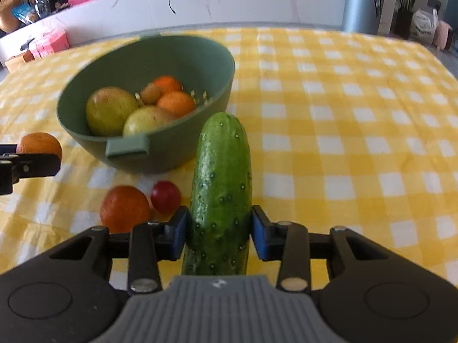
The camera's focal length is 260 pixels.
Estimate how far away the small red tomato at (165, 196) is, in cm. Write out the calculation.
Actual span ≈ 2.8 cm
Edges: (156, 210), (174, 184)
Apparent span = √((174 - 156)² + (210 - 184)²) = 32 px
Distance from the camera = focal length · actual span / apparent span = 260 · 2.8 / 32 = 22.8 cm
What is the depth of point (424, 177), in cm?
22.4
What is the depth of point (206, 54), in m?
0.298
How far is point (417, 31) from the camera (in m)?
1.360
